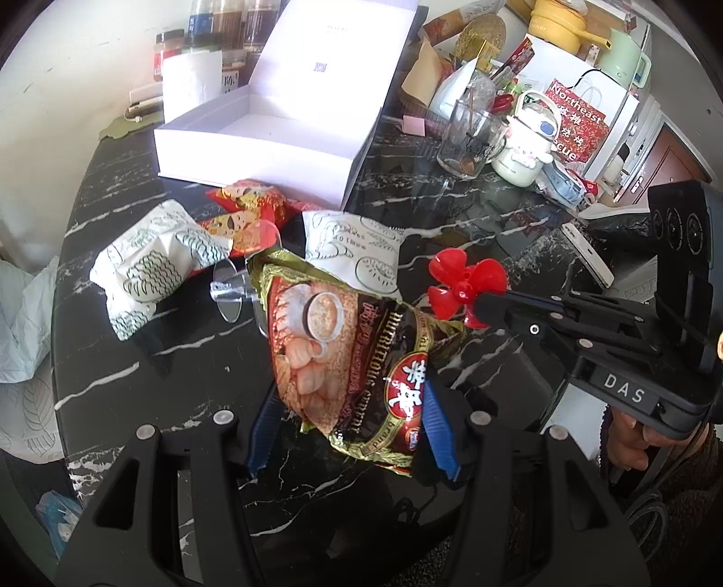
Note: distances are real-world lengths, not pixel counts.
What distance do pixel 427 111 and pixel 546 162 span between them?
0.829ft

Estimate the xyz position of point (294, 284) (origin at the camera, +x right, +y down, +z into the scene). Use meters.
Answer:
(-0.021, -0.002, 0.101)

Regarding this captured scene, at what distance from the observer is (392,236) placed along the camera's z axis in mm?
197

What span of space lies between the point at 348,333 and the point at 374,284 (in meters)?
0.068

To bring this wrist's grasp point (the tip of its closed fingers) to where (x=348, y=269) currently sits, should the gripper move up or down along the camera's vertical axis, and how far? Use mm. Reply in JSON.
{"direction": "up", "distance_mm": 46}

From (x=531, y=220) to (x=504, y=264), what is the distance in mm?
171

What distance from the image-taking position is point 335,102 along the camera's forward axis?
35.4 centimetres

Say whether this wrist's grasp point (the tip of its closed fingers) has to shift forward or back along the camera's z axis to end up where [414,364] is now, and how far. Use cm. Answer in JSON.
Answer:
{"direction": "back", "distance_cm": 2.9}

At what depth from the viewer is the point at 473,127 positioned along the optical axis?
1.013ft

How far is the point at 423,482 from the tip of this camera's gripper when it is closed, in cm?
9.2

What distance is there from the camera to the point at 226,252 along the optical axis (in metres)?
0.160

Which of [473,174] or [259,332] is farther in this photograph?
[473,174]

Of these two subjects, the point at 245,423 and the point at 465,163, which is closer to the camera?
the point at 245,423

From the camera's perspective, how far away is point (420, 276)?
0.766 feet

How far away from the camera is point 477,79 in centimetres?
35.3

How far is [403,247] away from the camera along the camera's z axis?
0.251 m

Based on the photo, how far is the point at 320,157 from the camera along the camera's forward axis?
0.704 ft

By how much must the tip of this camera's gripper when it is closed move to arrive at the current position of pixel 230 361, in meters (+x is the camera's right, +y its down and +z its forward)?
(-0.075, 0.010, 0.025)

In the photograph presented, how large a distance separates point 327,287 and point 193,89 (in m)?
0.370

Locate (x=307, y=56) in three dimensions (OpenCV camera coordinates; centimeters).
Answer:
(-7.1, -37.0, 32.1)

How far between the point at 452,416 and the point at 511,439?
2.1cm

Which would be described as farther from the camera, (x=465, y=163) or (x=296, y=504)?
(x=465, y=163)

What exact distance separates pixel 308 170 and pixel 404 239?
109 millimetres

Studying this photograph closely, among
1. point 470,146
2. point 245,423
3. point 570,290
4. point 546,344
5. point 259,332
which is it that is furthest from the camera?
point 470,146

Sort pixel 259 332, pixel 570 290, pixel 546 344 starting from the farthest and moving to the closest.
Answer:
pixel 570 290
pixel 259 332
pixel 546 344

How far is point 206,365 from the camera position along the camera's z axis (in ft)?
0.491

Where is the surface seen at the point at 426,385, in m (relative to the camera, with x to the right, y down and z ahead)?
(0.027, 0.035, 0.095)
